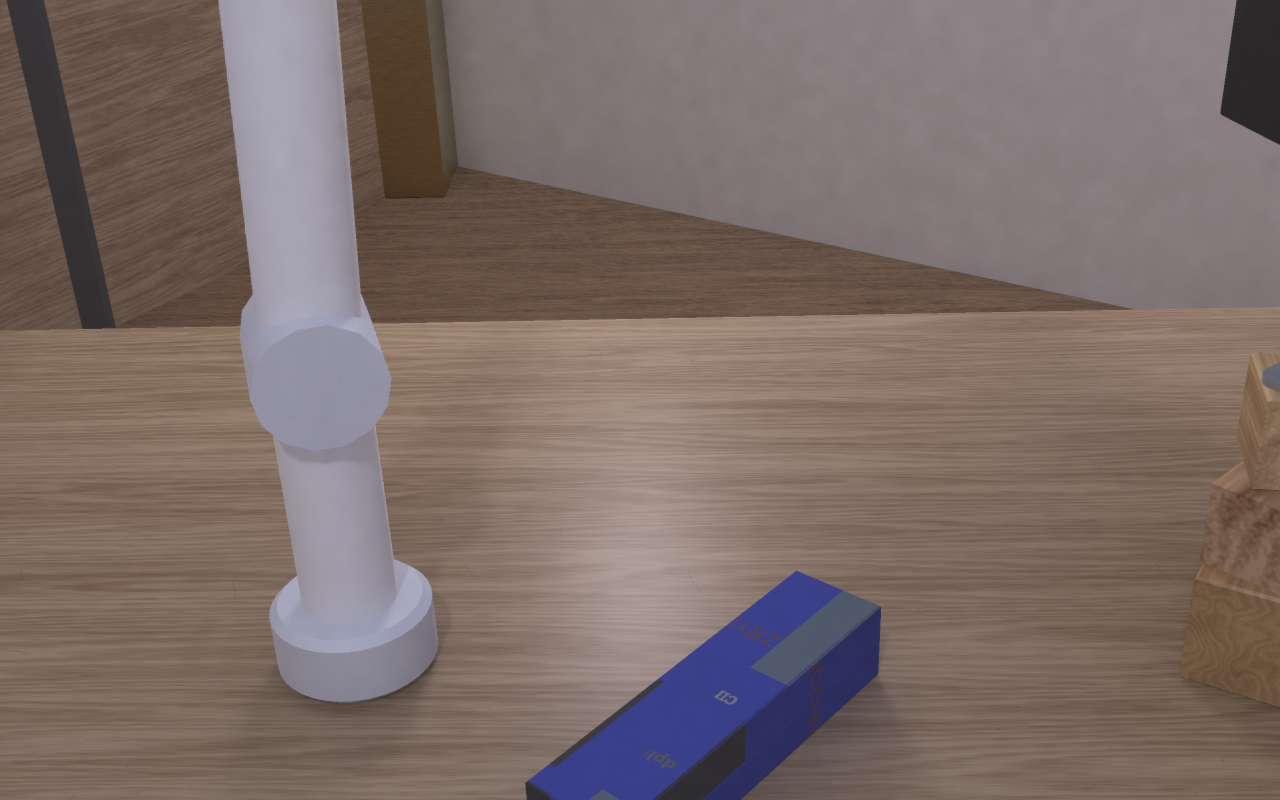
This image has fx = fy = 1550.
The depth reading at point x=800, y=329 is 1.02 m.
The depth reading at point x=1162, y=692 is 0.68 m.
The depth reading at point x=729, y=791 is 0.62 m.
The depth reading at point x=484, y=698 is 0.70 m.
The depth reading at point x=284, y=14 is 0.56 m.
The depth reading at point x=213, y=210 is 3.42 m.
